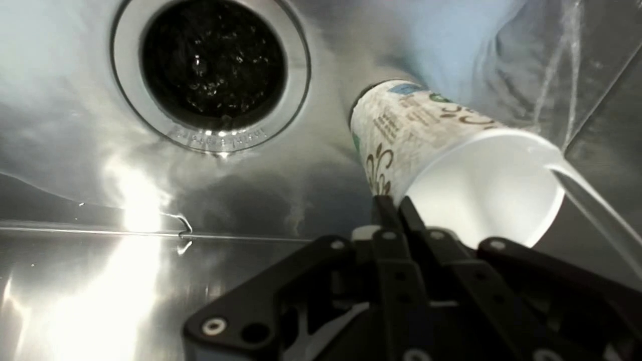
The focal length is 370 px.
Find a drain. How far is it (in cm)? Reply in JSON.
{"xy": [212, 75], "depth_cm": 24.4}
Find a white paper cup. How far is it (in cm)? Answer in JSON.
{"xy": [442, 156], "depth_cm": 14.5}
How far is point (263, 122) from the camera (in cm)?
25.9
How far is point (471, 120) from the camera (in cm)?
15.9
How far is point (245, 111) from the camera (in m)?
0.259
